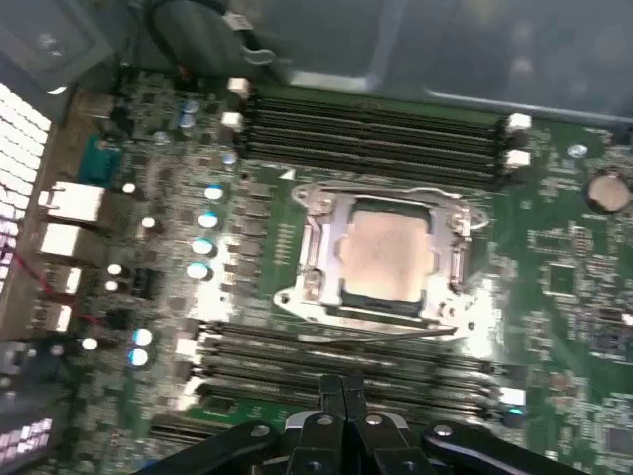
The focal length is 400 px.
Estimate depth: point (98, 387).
Approximately 192 mm.

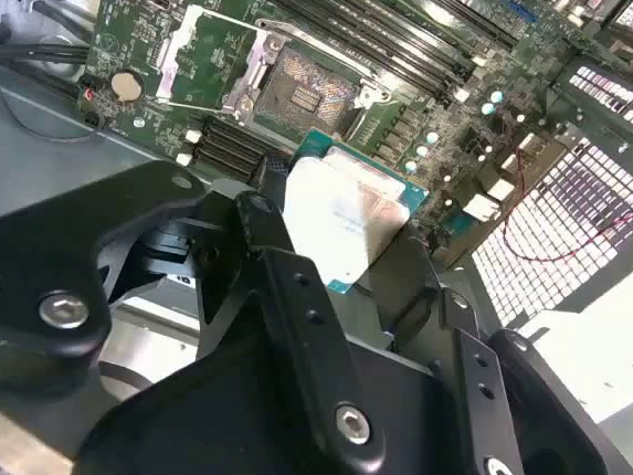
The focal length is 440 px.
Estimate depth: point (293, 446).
Approximately 62 mm.

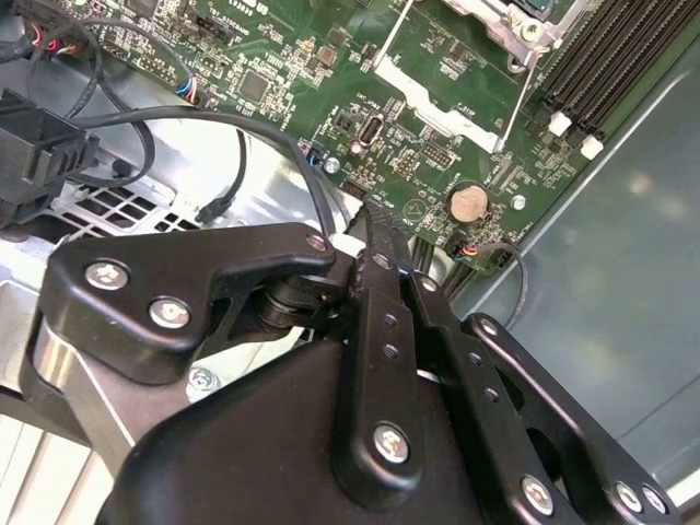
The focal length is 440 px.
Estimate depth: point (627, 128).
Approximately 209 mm.

